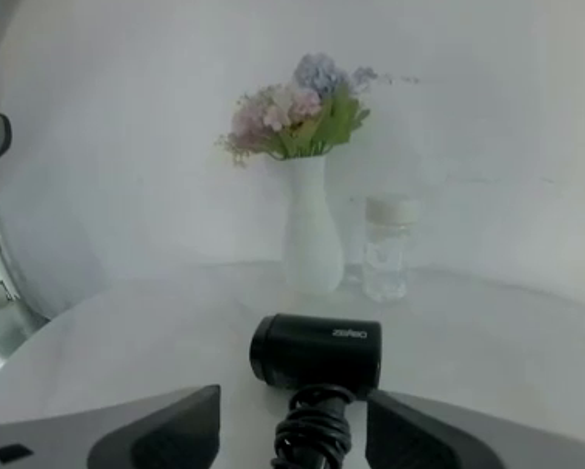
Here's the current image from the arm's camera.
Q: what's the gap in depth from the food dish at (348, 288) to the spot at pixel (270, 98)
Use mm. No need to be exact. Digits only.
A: food dish not visible
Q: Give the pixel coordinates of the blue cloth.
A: can't see any blue cloth
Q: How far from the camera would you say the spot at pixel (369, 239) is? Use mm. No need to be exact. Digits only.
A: 315
